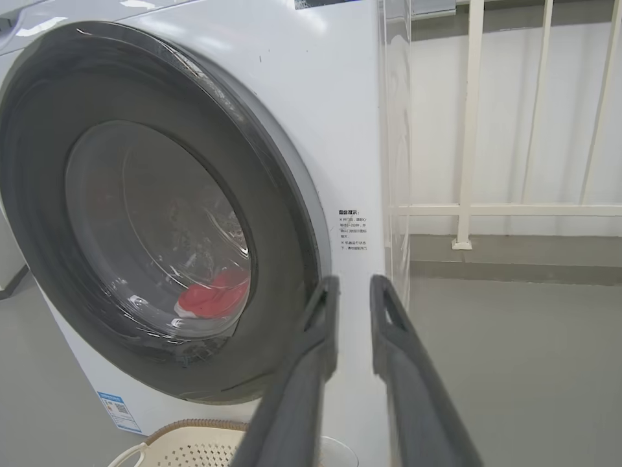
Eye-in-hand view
[INFO] camera depth of the spot at pixel (509, 365): 0.726 m
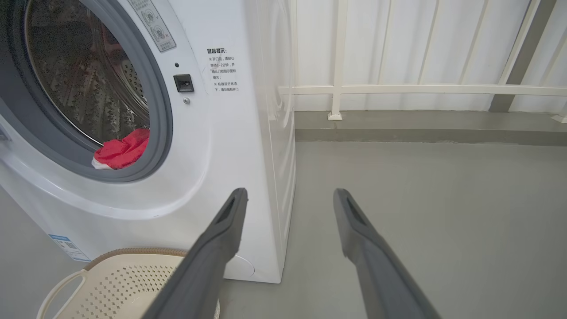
[INFO] camera depth of the spot at pixel (507, 51): 1.021 m
